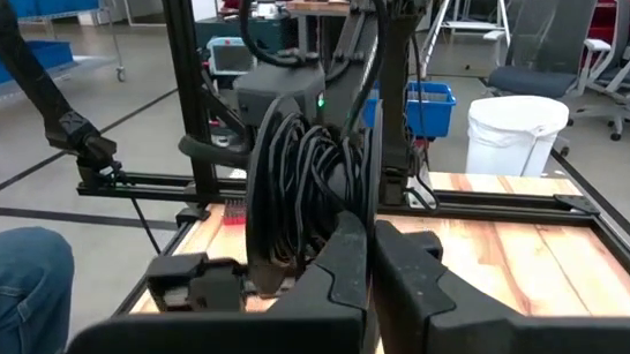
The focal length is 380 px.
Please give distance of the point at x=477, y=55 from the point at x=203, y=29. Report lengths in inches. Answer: 146.9 inches
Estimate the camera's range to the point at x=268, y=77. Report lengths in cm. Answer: 27.4 centimeters
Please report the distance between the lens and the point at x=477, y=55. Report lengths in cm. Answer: 469.6 centimeters
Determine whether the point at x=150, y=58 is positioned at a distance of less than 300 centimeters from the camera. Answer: nope
